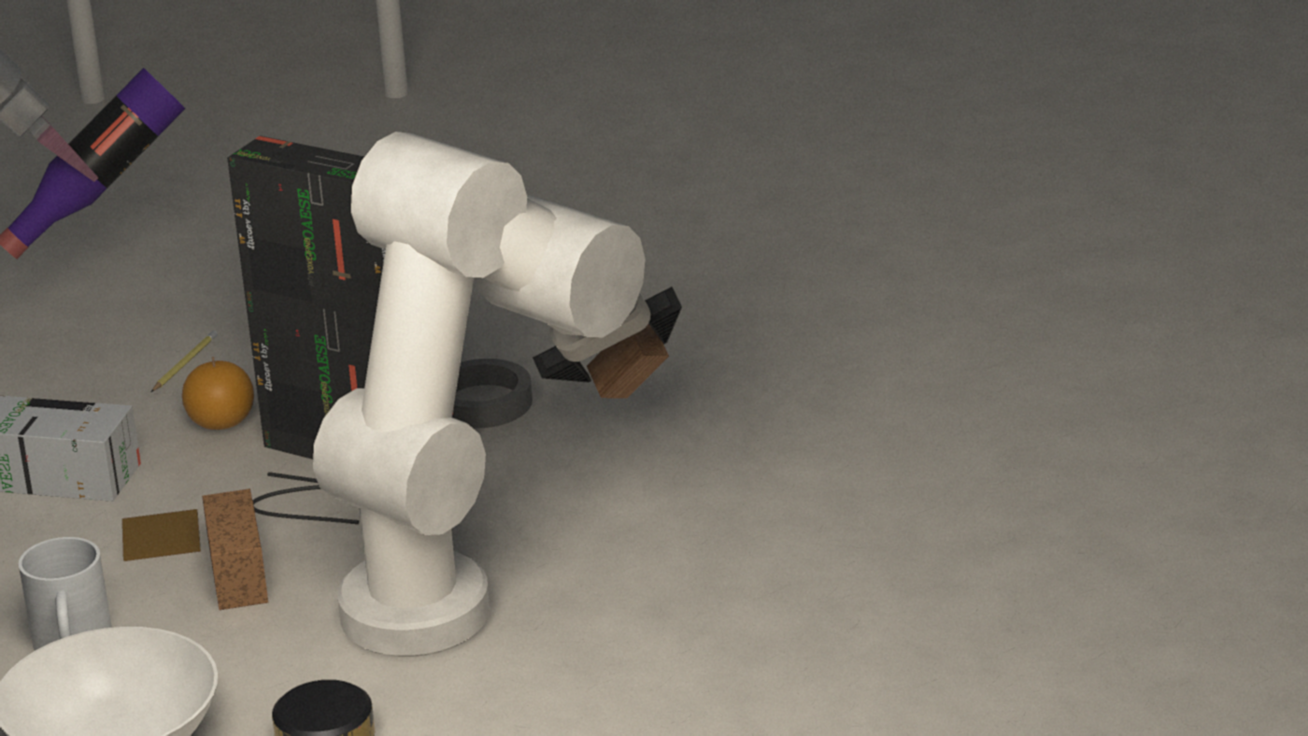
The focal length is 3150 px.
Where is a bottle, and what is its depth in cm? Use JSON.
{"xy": [101, 155], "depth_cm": 319.9}
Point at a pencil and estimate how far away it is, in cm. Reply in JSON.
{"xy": [185, 360], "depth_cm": 327.7}
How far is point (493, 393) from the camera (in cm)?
319.3
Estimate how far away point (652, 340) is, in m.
2.97
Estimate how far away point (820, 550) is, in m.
2.90
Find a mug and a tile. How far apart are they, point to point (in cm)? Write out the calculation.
Mug: at (63, 589), depth ≈ 276.8 cm
Tile: at (161, 535), depth ≈ 297.5 cm
Offset in the image plane ≈ 6.4 cm
Depth offset = 297.5 − 276.8 = 20.7 cm
Total distance = √(offset in the image plane² + depth offset²) = √(6.4² + 20.7²) = 21.7 cm
